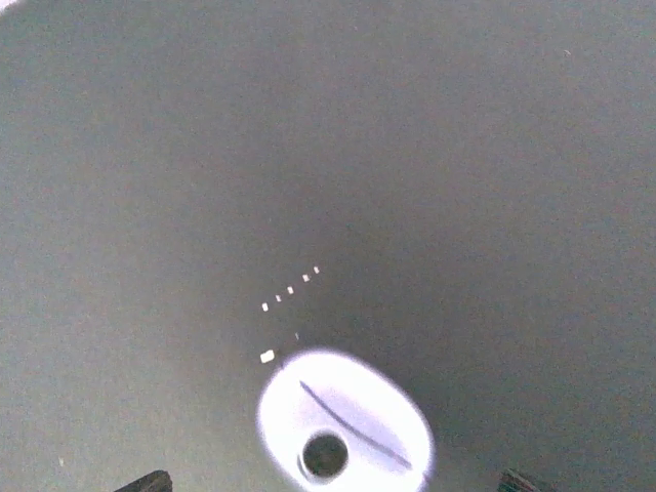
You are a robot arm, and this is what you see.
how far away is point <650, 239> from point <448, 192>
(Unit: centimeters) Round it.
8 cm
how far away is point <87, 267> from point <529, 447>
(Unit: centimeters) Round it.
20 cm
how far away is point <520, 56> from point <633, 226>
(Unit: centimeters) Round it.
10 cm
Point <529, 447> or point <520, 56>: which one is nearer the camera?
point <529, 447>
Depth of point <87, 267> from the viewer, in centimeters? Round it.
20 cm
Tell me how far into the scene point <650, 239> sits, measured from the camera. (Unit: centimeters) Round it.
18 cm
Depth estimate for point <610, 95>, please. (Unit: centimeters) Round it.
21 cm
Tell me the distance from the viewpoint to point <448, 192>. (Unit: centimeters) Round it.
20 cm
